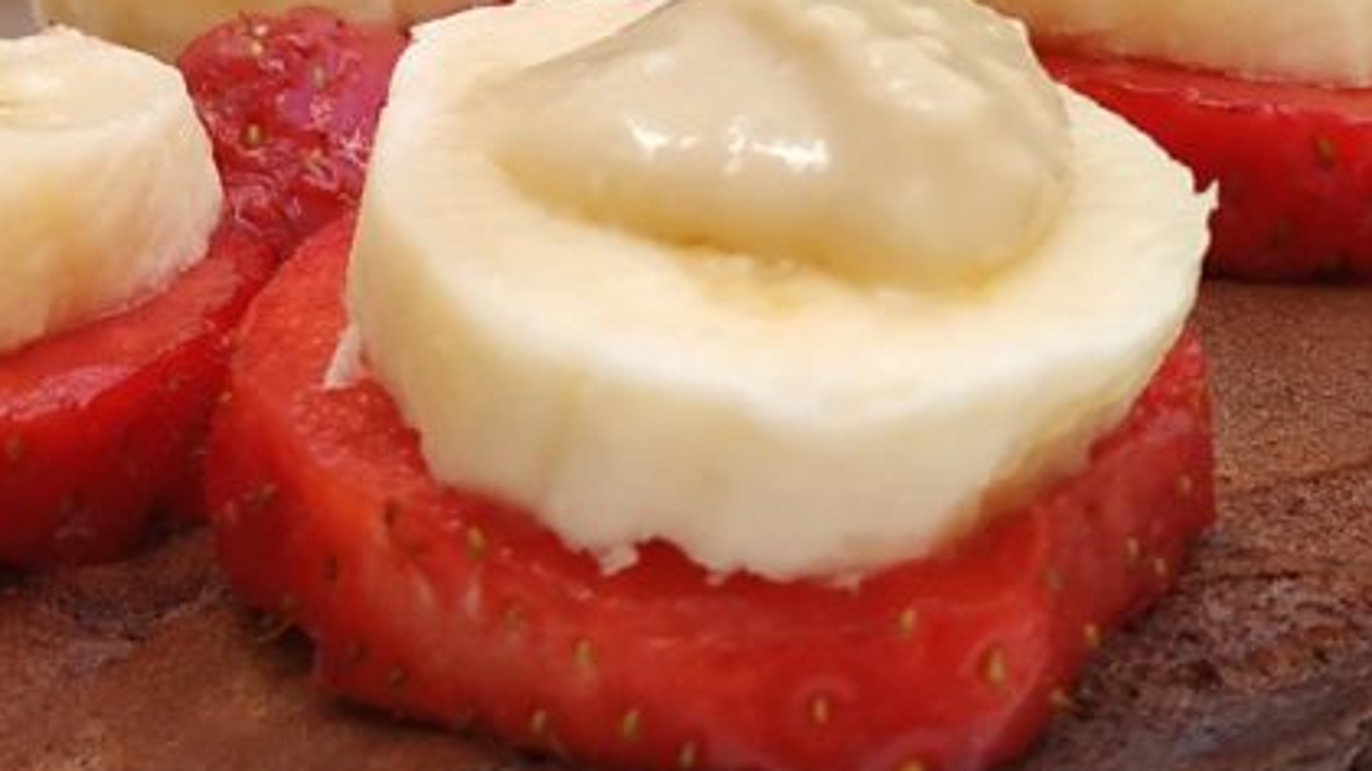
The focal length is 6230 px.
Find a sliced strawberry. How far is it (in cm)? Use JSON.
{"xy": [674, 619], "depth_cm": 25.3}
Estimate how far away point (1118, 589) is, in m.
0.262
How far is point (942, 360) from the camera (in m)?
0.251
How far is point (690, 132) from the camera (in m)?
0.259
